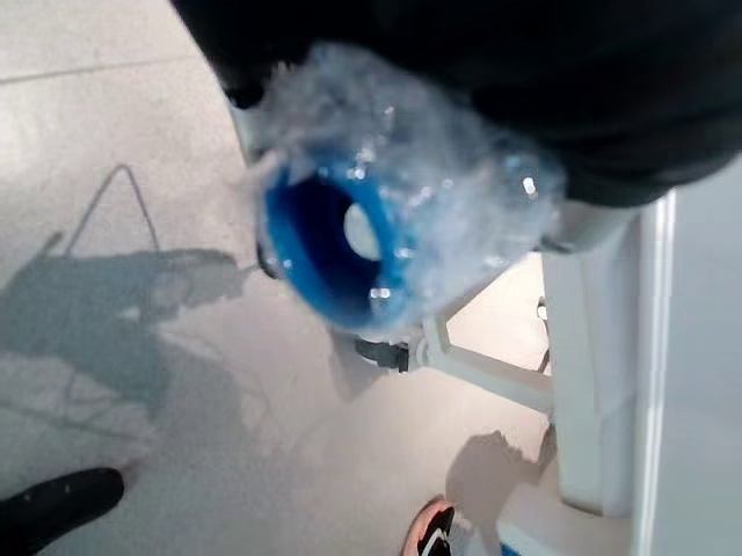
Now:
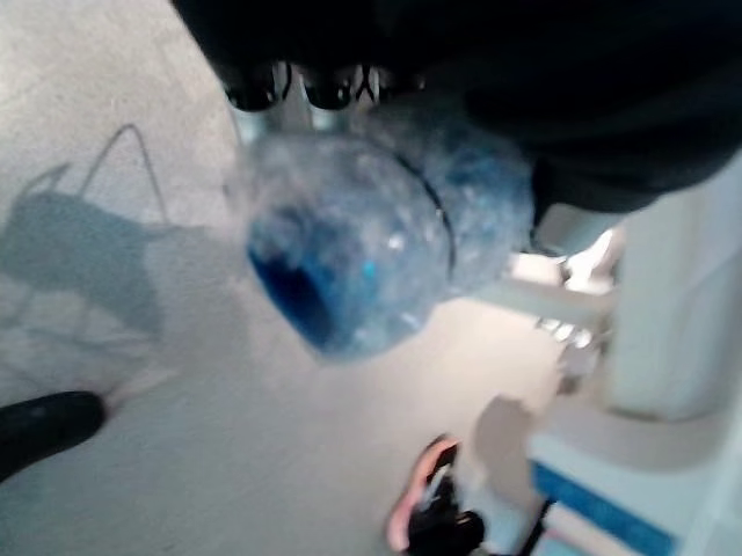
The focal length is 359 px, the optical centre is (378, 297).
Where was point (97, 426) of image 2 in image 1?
[119, 498]
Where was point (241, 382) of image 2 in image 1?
[244, 454]
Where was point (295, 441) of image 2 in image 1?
[291, 509]
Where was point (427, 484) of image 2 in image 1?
[420, 549]
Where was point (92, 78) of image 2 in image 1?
[136, 211]
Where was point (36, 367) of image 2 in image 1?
[71, 448]
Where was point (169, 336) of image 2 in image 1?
[184, 415]
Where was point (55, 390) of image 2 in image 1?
[84, 468]
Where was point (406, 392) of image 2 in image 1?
[398, 455]
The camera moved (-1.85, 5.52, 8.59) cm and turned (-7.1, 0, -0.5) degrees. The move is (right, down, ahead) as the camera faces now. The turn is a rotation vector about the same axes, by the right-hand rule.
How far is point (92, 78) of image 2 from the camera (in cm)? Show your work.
Same point in image 1: (136, 211)
Lens distortion: small
Without the rotation = (136, 211) rotated by (7.1, 0, 0.5) degrees = (128, 160)
Disparity in y = 160 - 78 = 82 px
Pixels from centre = 160 - 297 = -137 px
Depth = (focal length * move down - pixels from centre * move ahead) / disparity = (359 * 5.52 - (-137) * 8.59) / 82 = (1981.68 - (-1176.83)) / 82 = 3158.51 / 82 = 38.5 cm
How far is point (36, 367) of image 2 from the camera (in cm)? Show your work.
Same point in image 1: (71, 448)
Lens distortion: small
Without the rotation = (71, 448) rotated by (7.1, 0, 0.5) degrees = (83, 395)
Disparity in x = 83 - 36 = 47 px
Pixels from centre = 83 - 378 = -295 px
Depth = (focal length * move right - pixels from centre * move ahead) / disparity = (359 * (-1.85) - (-295) * 8.59) / 47 = (-664.15 - (-2534.05)) / 47 = 1869.9 / 47 = 39.8 cm
